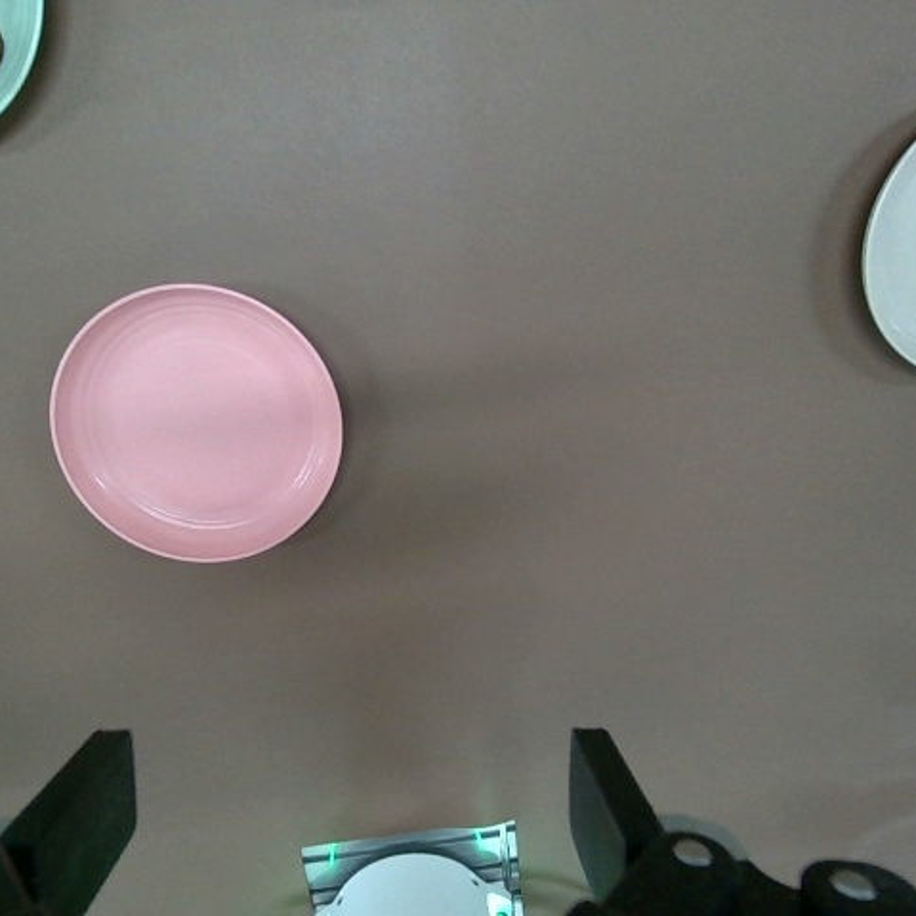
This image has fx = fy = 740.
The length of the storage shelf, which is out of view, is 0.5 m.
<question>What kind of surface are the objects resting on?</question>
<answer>The objects are resting on a plain, smooth, greyish-brown surface.</answer>
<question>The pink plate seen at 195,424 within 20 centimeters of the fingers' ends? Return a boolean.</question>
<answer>false</answer>
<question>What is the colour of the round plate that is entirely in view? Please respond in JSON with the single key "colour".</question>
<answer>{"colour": "pink"}</answer>
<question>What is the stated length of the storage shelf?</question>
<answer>It is 0.5 m.</answer>
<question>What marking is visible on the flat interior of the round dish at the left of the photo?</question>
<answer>Faint concentric rings are visible on its interior.</answer>
